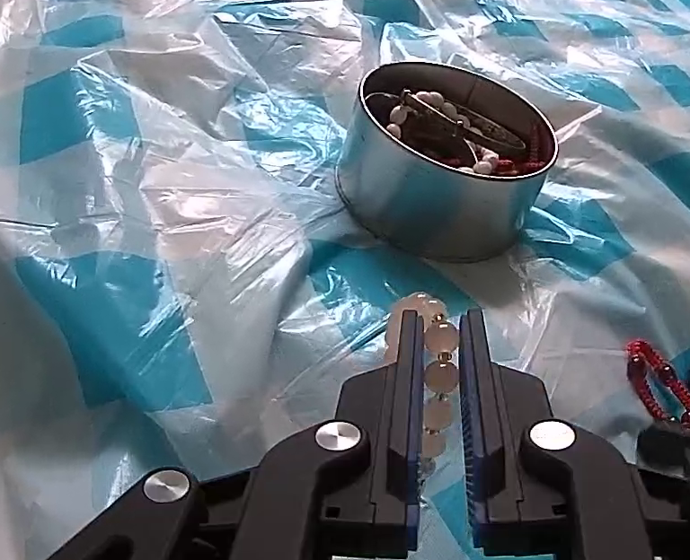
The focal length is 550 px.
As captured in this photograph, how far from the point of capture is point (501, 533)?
0.231 feet

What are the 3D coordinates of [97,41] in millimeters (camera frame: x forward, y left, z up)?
(279, 150, 130)

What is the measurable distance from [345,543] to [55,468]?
118 millimetres

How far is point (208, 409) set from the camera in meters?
0.160

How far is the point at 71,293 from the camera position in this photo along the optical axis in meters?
0.160

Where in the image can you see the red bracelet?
(662, 386)

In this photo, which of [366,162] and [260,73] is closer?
[366,162]

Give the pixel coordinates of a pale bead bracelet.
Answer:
(439, 377)

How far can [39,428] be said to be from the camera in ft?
0.506

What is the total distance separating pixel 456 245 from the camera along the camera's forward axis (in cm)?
23.8

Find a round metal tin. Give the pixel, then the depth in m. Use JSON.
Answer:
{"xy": [437, 193], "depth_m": 0.221}

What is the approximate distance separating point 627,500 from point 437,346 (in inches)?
2.42

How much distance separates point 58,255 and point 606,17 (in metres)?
0.527

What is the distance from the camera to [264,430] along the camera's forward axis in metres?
0.163

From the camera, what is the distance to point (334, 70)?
31.1 cm

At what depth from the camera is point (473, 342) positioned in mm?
109

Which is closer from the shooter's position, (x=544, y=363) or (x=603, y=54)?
(x=544, y=363)

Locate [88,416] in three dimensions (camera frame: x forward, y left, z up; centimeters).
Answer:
(15.8, 8.1, -4.5)

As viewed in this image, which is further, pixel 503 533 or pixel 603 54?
pixel 603 54

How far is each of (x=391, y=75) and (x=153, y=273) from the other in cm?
15.4
